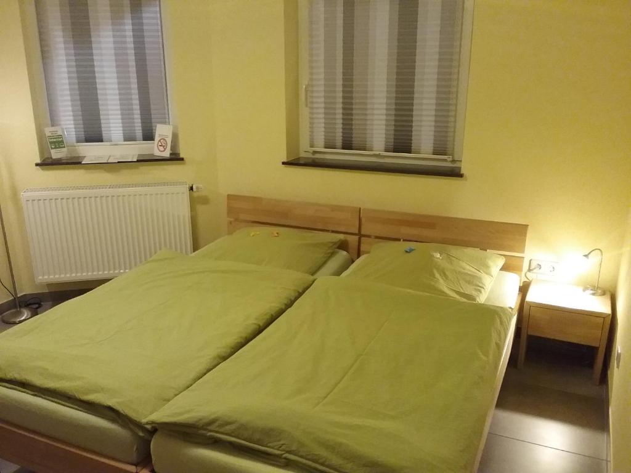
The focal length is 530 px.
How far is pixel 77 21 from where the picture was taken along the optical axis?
3551mm

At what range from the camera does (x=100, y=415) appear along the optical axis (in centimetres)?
182

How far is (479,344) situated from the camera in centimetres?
215

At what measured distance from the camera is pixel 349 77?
11.4 ft

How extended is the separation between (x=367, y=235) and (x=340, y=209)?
0.24m

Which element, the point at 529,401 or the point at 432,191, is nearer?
the point at 529,401

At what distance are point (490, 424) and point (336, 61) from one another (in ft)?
7.75

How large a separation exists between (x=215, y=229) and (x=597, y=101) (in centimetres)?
256

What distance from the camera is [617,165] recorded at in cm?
276

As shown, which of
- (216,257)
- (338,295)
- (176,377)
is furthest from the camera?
(216,257)

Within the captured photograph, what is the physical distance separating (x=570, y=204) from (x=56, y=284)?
3370mm

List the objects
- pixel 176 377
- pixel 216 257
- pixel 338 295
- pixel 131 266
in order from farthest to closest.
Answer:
pixel 131 266, pixel 216 257, pixel 338 295, pixel 176 377

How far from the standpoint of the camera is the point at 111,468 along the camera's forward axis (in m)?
1.76

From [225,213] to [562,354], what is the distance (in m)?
2.39

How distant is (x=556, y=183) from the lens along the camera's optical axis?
2908mm

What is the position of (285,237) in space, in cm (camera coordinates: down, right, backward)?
(1, -19, -331)

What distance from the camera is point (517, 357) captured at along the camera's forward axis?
296 cm

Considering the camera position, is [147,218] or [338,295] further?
[147,218]

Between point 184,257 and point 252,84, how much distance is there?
1.27m

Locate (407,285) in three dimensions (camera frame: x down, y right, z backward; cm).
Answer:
(25, 47, -271)

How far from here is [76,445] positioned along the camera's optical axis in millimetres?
1853

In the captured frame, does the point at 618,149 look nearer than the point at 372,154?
Yes

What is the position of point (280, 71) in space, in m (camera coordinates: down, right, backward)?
(-1.08, -0.23, -3.47)
